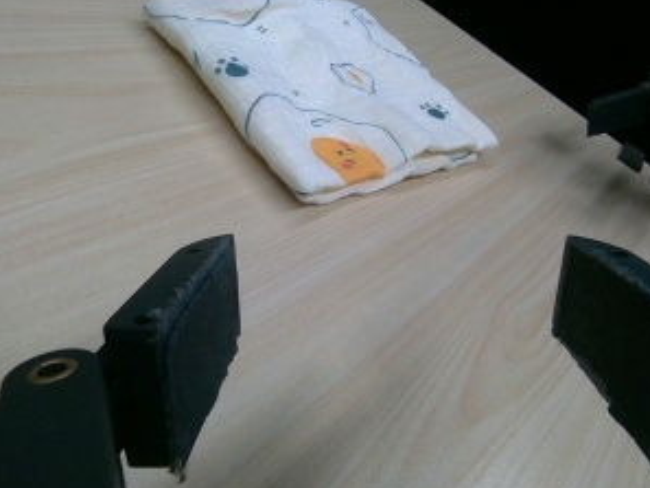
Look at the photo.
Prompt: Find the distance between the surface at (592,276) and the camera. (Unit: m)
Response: I'd say 0.08 m.

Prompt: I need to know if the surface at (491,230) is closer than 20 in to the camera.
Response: Yes.

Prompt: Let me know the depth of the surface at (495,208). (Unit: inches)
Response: Looks like 10 in.

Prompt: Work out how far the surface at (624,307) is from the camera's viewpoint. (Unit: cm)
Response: 8 cm from the camera.

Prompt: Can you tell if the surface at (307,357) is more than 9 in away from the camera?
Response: No.

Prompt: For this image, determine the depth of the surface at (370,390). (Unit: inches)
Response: Maybe 6 in.

